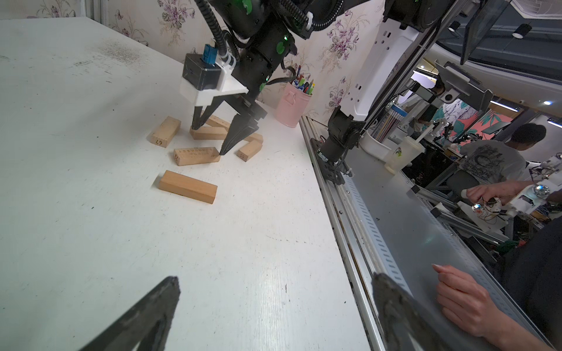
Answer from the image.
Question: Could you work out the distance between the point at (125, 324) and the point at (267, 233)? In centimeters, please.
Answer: 24.0 cm.

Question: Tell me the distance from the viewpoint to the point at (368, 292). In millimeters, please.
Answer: 307 mm.

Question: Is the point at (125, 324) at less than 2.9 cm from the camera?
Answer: No.

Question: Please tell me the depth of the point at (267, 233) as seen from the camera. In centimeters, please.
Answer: 29.8 cm.

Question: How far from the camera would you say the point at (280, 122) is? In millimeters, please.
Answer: 667 mm.

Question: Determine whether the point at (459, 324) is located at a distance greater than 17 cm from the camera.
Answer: Yes.

